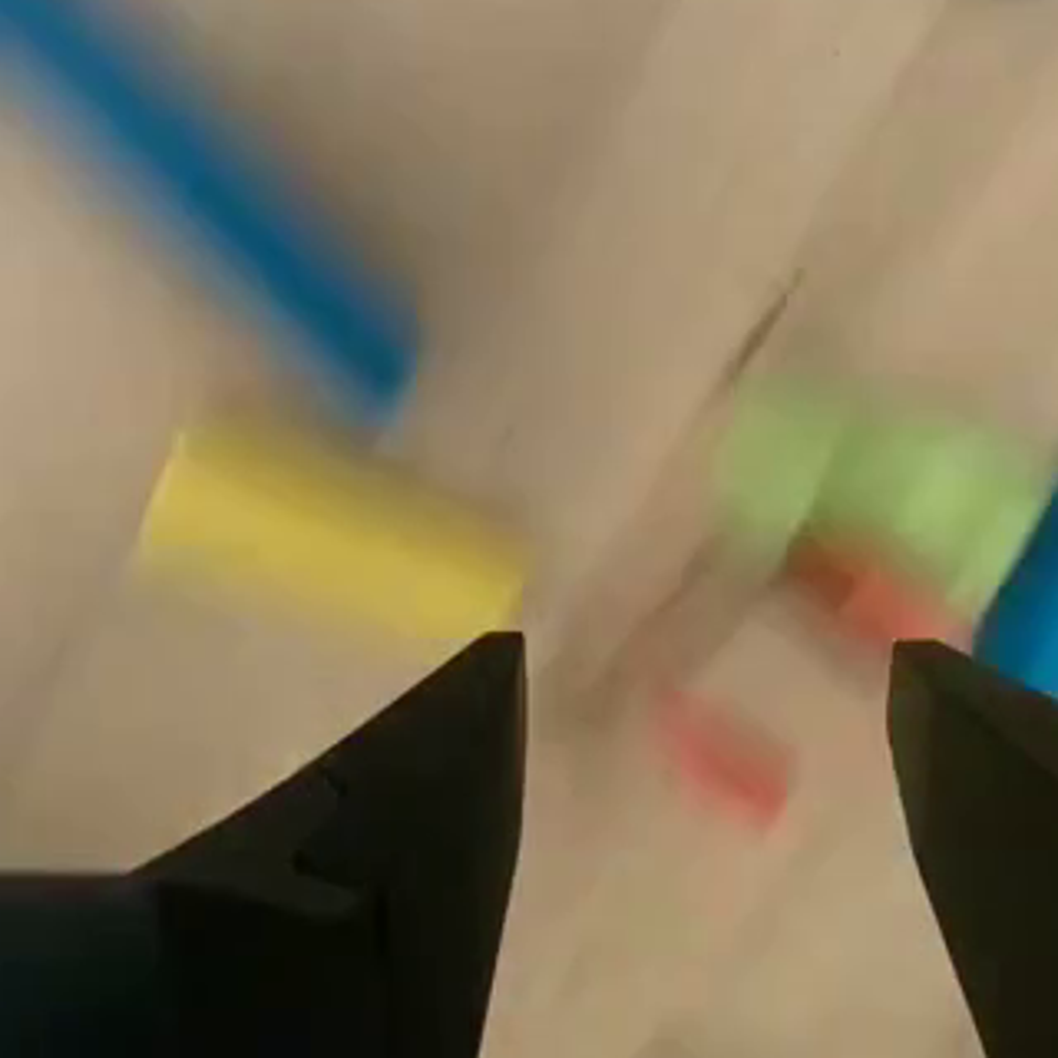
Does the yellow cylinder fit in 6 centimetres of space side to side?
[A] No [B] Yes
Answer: B
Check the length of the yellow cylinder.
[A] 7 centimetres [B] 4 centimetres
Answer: A
